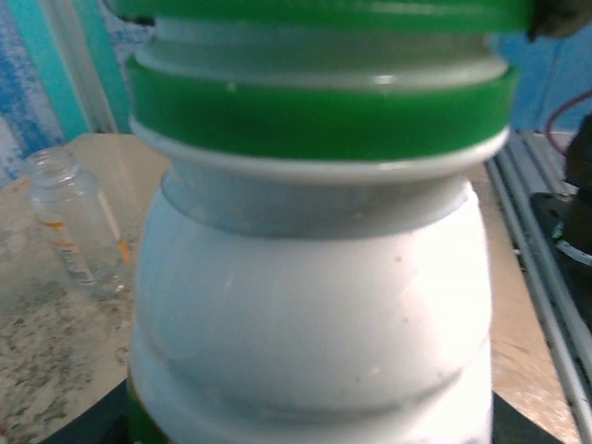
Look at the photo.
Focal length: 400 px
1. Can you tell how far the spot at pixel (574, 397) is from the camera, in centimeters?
29.1 cm.
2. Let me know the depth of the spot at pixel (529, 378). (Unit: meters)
0.301 m.
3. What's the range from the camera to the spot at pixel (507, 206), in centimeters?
49.1 cm.
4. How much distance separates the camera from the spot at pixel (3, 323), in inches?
14.9 in.
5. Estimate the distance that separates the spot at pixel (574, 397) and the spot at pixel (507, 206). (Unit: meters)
0.257 m.
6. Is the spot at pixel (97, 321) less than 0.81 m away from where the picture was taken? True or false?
True.
